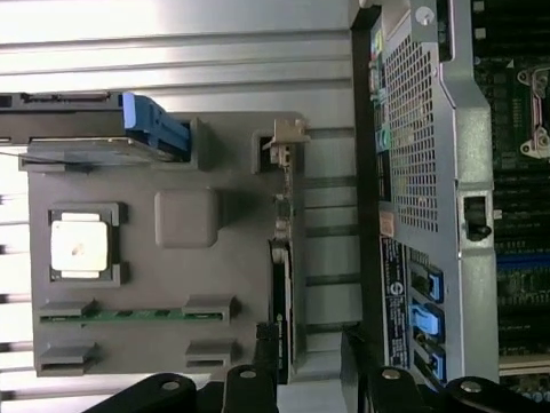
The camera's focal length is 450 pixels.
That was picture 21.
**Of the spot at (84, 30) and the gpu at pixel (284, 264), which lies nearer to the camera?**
The gpu at pixel (284, 264) sits closer.

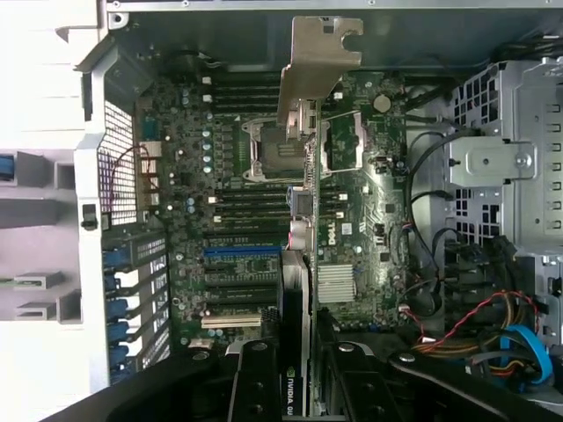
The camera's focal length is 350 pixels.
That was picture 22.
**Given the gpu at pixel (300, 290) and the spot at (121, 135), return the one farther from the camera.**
That's the spot at (121, 135).

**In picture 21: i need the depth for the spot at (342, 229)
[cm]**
Close to 36.6 centimetres.

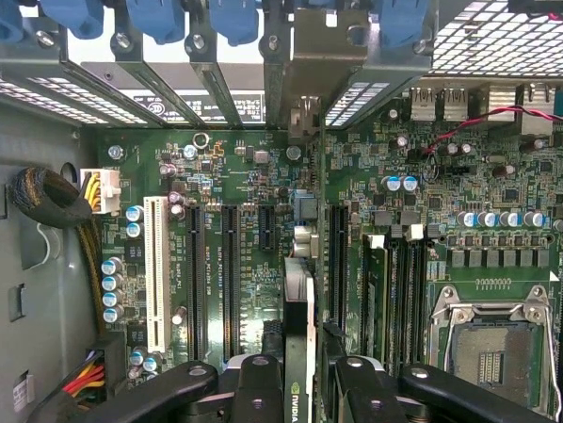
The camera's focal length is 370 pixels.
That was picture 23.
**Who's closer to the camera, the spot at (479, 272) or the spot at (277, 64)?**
It looks like the spot at (277, 64) is nearer.

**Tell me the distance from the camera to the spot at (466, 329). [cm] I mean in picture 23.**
The depth is 21.9 centimetres.

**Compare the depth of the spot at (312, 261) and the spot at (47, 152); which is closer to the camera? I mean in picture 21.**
The spot at (47, 152), I think.

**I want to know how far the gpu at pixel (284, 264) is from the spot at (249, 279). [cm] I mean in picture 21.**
It's about 8.7 centimetres.

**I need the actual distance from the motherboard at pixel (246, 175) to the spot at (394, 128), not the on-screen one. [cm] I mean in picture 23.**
Around 8.8 centimetres.

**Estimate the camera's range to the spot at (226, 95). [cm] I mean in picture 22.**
Maybe 39.7 centimetres.

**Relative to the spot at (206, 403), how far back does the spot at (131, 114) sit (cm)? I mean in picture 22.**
It's 26.2 centimetres farther away.

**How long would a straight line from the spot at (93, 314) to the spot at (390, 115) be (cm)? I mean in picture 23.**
Straight line: 20.2 centimetres.

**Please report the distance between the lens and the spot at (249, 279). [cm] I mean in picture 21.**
Close to 36.6 centimetres.

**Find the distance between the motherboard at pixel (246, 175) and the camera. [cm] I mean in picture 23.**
Estimated at 21.2 centimetres.

